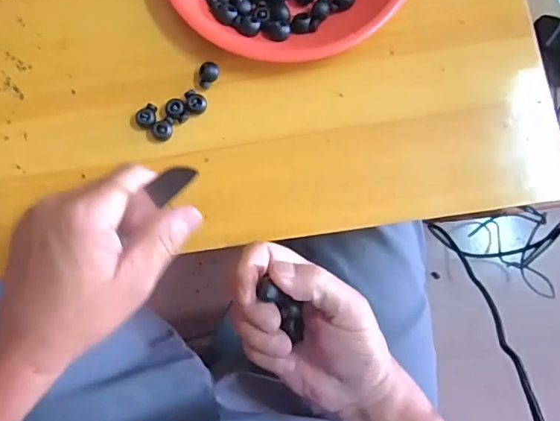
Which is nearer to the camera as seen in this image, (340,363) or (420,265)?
(340,363)

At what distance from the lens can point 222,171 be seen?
0.367 meters

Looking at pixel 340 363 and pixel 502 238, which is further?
pixel 502 238

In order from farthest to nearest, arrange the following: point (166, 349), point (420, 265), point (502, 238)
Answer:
point (502, 238) → point (420, 265) → point (166, 349)

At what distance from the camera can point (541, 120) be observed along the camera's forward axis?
0.375m

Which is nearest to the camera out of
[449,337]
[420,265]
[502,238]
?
[420,265]

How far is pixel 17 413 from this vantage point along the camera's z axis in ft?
0.863

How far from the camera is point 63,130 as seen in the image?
363 millimetres

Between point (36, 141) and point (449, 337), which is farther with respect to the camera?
point (449, 337)

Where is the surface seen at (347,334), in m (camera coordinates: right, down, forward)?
(0.039, 0.075, 0.317)

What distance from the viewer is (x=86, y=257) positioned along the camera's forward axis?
0.257m

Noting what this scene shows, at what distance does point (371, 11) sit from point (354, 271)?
24.5cm

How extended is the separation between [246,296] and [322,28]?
20.6 cm

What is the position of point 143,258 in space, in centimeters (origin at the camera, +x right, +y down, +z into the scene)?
(-8.1, 2.8, 28.1)

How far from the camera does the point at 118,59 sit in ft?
1.203

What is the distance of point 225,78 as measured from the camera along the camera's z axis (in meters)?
0.369

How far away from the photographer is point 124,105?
1.204ft

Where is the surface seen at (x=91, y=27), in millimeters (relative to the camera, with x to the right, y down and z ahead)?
(-153, -149, 367)

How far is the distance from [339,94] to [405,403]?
0.715 feet

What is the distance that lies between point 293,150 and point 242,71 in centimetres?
7.4

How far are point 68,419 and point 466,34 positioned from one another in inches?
17.71

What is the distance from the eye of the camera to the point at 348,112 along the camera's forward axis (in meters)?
0.373

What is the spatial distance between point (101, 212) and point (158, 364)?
9.95 inches
